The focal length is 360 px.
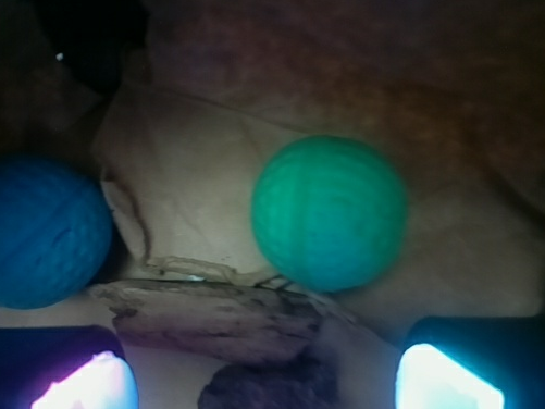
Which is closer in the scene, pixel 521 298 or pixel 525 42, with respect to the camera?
pixel 525 42

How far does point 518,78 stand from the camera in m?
0.082

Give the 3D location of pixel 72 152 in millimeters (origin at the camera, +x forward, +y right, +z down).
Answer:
(108, -62, -16)

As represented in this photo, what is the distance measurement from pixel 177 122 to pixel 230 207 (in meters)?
0.032

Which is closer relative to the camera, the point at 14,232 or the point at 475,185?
the point at 14,232

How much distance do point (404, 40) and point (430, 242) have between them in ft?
0.195

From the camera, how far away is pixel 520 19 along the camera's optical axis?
0.068 meters

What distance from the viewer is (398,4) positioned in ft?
0.246

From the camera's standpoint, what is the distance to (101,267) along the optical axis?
0.099m

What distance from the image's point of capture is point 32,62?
3.59 inches

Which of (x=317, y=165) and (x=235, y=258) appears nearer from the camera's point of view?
(x=317, y=165)

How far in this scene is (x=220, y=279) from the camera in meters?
0.103

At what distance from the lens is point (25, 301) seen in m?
0.079

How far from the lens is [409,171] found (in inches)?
4.52

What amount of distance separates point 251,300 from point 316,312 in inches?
0.75

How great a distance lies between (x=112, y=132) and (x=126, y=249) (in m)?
0.037

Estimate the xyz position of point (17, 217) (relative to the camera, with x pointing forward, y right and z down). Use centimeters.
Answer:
(7.5, -5.7, 0.3)

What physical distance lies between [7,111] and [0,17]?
1.53 inches

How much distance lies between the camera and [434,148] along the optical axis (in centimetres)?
11.4

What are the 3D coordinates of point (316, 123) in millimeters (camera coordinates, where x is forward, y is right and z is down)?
(115, 14, -26)

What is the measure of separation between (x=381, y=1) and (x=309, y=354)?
0.091m
